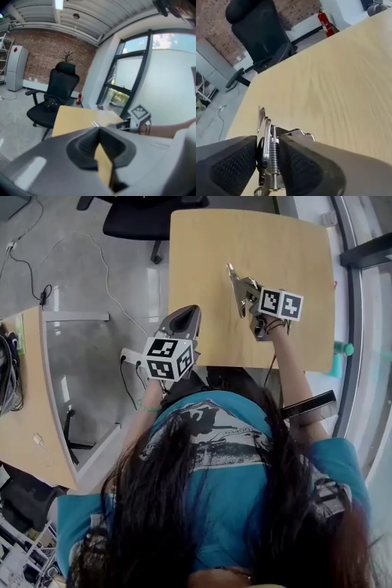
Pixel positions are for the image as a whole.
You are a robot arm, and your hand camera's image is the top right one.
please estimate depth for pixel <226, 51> Approximately 2.458 m.
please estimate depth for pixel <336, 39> Approximately 0.321 m.
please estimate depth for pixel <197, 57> Approximately 1.953 m.
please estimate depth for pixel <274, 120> Approximately 0.259 m.
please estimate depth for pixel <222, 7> Approximately 1.654 m.
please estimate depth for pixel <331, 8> Approximately 1.275 m.
